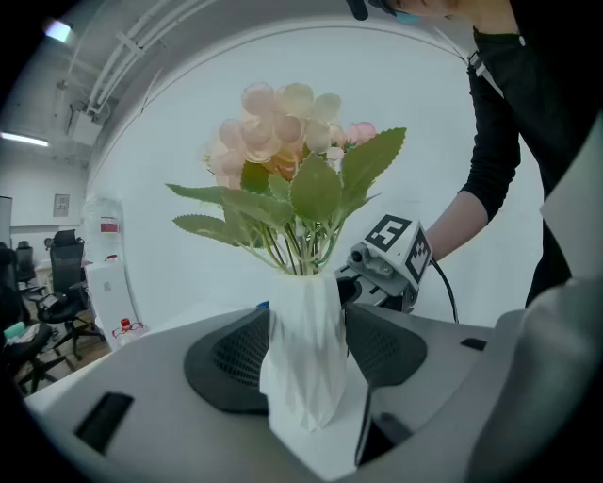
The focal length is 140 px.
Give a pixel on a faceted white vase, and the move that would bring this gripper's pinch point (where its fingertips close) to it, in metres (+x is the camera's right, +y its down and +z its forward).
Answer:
(304, 355), offset (-0.007, 0.025, -0.029)

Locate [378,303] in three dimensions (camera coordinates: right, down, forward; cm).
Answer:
(8.6, 7.3, 14.3)

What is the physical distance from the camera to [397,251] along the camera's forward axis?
0.143 metres

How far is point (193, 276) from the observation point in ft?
1.498

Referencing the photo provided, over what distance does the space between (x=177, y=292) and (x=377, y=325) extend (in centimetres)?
73.6

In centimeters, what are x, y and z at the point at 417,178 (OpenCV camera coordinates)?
(33.3, -17.6, 32.7)

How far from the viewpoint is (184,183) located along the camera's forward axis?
0.451 meters

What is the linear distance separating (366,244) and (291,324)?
15.1 centimetres

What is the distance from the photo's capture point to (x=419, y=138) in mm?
314

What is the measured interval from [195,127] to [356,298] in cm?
82.4

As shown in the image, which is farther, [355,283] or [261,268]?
[261,268]

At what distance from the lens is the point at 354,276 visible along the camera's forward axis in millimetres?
196

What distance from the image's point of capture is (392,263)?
144 mm

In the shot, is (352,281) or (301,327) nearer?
(301,327)

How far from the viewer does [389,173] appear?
1.120ft

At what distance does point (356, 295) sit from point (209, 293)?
1.679 feet

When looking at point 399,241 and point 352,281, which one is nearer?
point 399,241

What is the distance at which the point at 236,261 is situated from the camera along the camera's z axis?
0.427m
